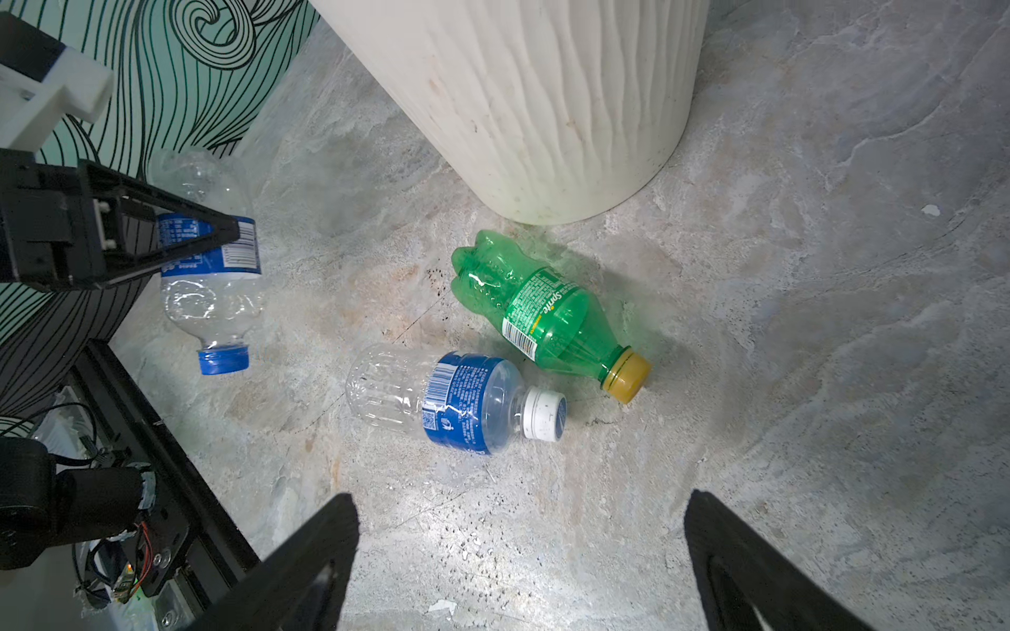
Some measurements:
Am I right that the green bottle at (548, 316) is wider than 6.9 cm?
no
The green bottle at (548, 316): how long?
around 16.6 cm
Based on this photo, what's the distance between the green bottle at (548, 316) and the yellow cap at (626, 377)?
around 5.8 cm
